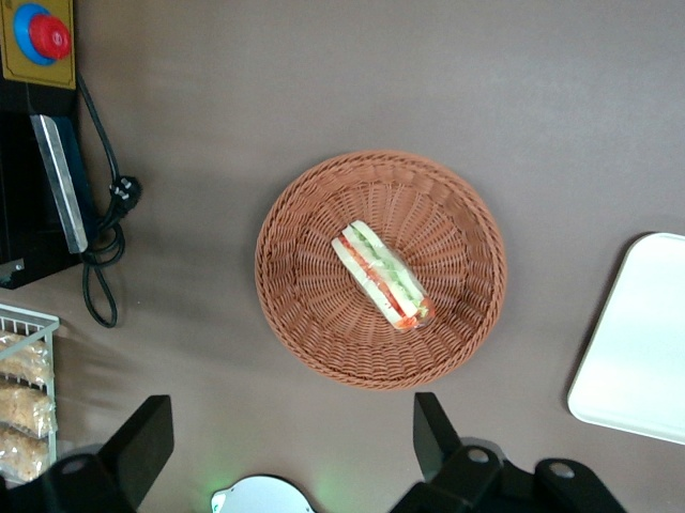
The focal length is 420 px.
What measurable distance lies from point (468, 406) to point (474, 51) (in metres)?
0.456

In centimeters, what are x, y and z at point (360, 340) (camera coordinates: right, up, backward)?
(2.0, -10.5, -55.7)

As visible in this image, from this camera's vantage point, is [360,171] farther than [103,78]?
No

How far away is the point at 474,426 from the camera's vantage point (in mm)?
591

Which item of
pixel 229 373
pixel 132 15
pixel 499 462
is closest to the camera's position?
pixel 499 462

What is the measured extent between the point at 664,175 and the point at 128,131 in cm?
64.7

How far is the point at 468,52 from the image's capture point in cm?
45.7

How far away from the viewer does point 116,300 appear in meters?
0.608

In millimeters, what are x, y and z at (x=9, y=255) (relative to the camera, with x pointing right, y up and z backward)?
(-376, 7, -461)

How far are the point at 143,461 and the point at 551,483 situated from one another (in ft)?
0.364

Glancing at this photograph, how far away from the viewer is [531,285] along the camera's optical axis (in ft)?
1.714

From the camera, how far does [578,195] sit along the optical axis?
0.484 m

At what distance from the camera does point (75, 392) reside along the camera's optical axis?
0.668 meters

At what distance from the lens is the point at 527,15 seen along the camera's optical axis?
1.444 feet

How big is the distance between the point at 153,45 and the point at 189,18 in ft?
0.185

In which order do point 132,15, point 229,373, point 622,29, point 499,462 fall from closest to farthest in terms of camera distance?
point 499,462 → point 622,29 → point 132,15 → point 229,373

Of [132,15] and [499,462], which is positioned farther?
[132,15]

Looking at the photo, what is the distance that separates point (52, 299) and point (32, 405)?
0.572ft

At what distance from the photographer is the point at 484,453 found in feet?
0.346

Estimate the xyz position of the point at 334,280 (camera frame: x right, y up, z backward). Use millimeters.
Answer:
(-14, -24, -539)

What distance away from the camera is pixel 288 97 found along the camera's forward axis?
49.5 centimetres

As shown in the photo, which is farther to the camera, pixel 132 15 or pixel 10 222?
pixel 132 15

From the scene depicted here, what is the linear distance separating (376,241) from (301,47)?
9.45 inches
